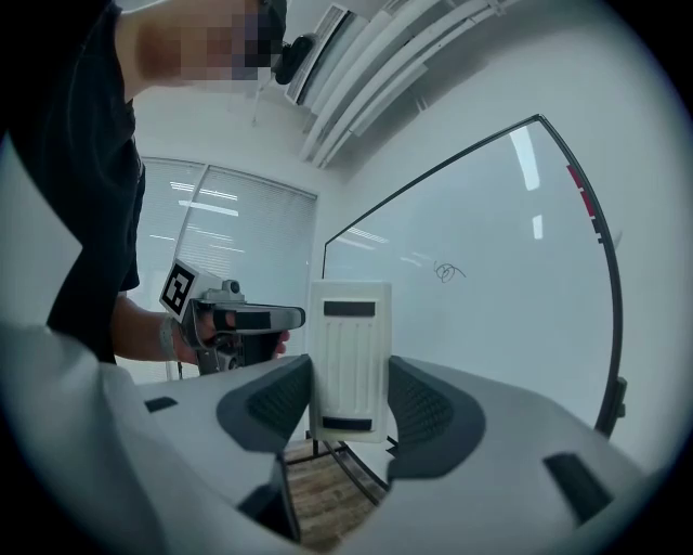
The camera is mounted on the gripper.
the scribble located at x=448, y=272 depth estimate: 0.38 m
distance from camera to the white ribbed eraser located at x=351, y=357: 0.10 m
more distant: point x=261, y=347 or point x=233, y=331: point x=261, y=347
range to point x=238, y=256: 1.18 m
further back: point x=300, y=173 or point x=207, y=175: point x=300, y=173
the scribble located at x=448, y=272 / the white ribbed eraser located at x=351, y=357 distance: 0.38 m
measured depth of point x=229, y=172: 1.15 m
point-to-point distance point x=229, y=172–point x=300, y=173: 0.69 m
